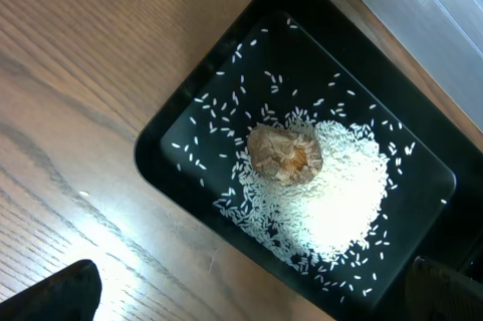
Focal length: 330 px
How far are you from the shallow black tray at (434, 229)? Measure from the fingertips. In m, please. No need to be exact. Format: JSON
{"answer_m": 0.28}
